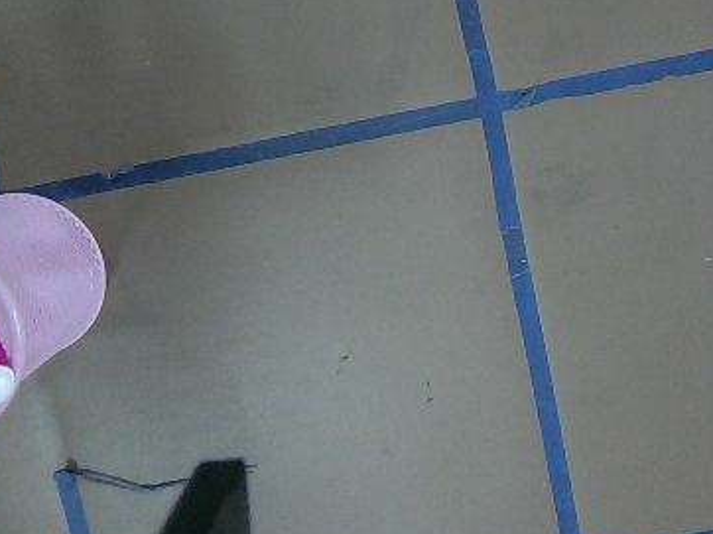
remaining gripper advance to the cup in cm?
21.1 cm
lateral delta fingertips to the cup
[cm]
left by 18.9 cm
